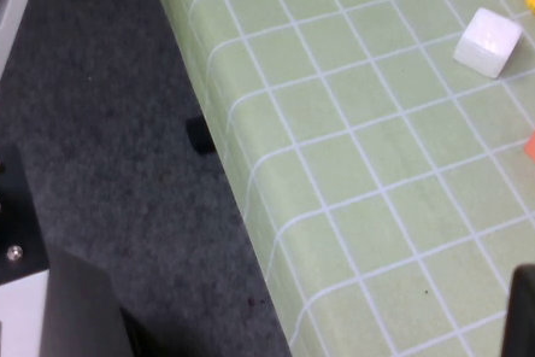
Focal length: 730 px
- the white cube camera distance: 51 centimetres.
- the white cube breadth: 3 centimetres.
